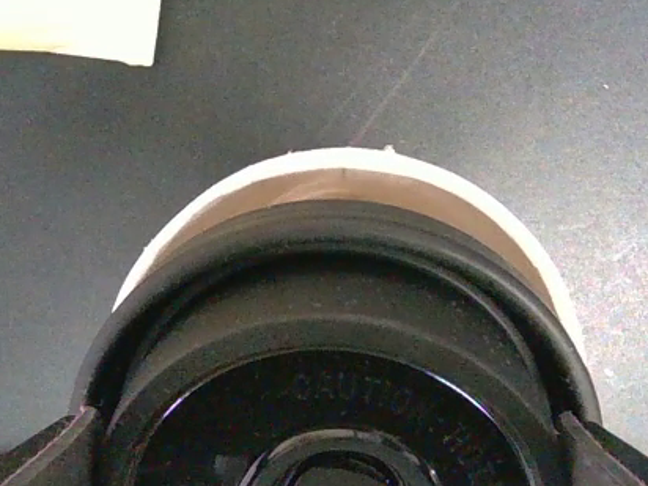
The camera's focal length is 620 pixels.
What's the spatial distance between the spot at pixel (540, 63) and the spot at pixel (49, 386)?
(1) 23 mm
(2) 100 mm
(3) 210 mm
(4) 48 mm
(3)
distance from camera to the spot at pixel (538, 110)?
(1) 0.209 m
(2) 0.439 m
(1)
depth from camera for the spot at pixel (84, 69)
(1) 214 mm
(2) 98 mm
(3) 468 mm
(1)
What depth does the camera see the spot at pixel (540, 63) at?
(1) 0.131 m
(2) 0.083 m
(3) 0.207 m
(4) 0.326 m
(3)
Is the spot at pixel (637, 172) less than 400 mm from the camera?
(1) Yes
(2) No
(1)
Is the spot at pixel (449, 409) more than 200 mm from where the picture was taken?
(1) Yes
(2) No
(2)
